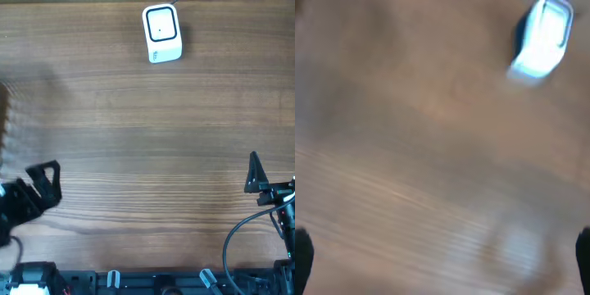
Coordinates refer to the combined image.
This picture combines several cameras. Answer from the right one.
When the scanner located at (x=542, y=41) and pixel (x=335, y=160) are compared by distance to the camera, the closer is pixel (x=335, y=160).
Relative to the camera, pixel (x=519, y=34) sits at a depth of 54.9 cm.
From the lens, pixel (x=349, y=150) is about 38.2 cm away.
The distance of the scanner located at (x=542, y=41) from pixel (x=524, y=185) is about 28.1 cm.
